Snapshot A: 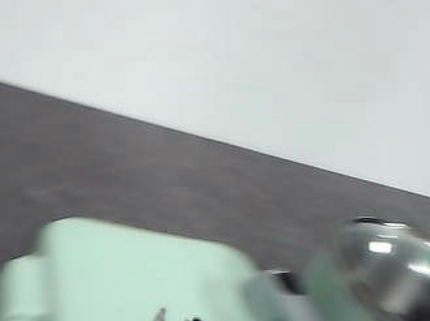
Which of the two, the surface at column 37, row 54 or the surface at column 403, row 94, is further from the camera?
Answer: The surface at column 403, row 94
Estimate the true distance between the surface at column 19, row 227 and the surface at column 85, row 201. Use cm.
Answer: 9.2 centimetres
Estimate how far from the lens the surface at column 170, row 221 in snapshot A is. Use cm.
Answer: 62.3 centimetres
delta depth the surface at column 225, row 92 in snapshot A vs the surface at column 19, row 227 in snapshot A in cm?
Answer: 32.7 centimetres
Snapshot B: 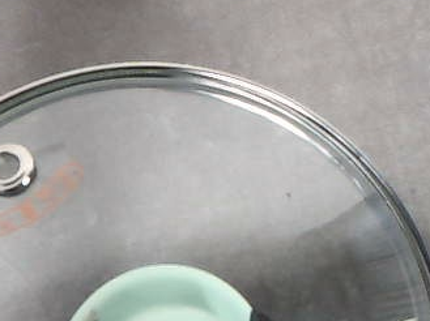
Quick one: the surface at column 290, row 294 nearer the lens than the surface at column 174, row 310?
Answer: No
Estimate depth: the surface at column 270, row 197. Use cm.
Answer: 34.6 centimetres
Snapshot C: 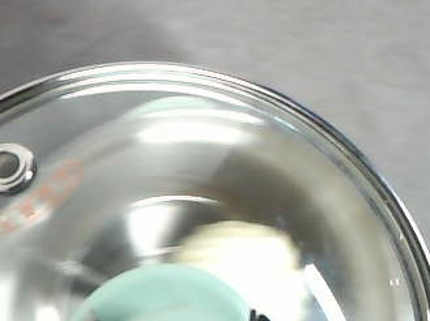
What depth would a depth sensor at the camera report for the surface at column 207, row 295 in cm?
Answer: 11.7 centimetres
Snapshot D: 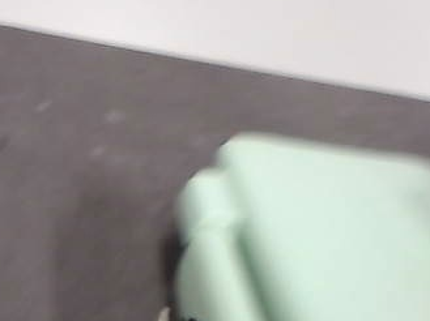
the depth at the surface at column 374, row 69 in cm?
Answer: 79.6 centimetres
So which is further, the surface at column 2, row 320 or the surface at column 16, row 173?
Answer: The surface at column 16, row 173
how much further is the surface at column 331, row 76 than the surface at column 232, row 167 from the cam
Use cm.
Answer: 45.0 centimetres
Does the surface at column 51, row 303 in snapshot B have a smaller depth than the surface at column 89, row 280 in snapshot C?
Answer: No
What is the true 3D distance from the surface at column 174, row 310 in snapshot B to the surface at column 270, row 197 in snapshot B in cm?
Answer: 24.2 centimetres
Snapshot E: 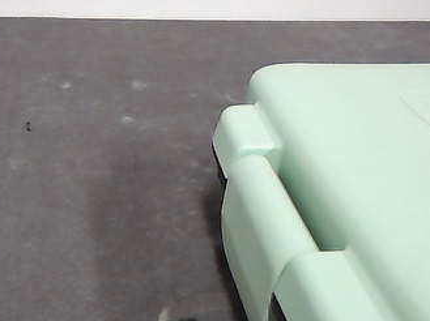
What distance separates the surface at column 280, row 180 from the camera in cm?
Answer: 28.3 centimetres
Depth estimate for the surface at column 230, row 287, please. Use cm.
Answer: 30.5 centimetres
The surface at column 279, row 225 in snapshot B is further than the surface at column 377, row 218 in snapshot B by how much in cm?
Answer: 17.8 centimetres
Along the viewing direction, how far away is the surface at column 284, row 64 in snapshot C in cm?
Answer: 39.7 centimetres
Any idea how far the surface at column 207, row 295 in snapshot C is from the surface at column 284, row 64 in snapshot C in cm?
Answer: 29.7 centimetres
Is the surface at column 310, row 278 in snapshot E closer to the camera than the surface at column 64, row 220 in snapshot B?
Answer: Yes
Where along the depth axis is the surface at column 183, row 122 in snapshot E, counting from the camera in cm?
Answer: 46.9 centimetres
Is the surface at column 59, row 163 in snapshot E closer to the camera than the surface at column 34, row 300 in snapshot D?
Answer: No
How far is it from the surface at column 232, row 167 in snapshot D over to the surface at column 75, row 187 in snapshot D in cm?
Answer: 14.0 centimetres
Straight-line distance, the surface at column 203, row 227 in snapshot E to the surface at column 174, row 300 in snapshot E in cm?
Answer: 6.7 centimetres
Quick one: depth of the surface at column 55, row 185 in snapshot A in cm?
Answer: 57.7 centimetres
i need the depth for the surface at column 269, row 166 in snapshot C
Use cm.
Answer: 17.3 centimetres
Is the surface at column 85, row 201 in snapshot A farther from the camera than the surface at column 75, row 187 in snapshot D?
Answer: Yes
